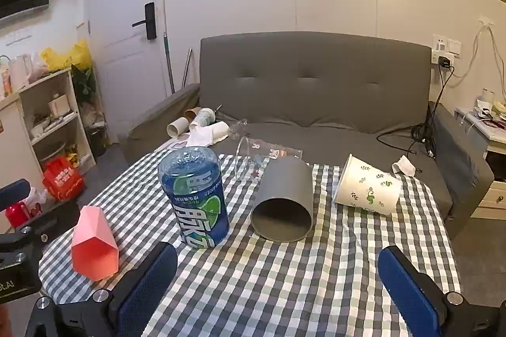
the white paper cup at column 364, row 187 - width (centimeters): 5.5
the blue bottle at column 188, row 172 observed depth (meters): 0.232
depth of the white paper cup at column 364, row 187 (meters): 0.294
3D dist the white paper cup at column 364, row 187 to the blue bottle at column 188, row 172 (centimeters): 21.0
